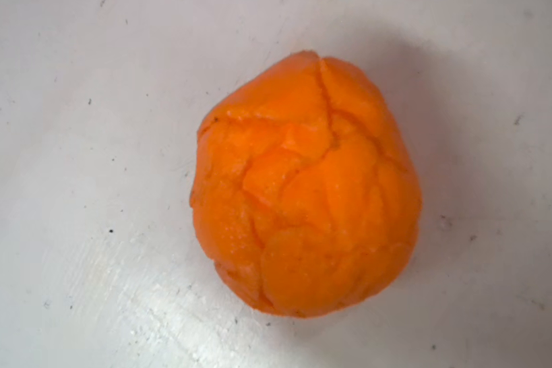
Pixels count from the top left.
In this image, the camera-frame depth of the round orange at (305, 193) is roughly 11 cm.
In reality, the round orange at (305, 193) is 6 cm wide.
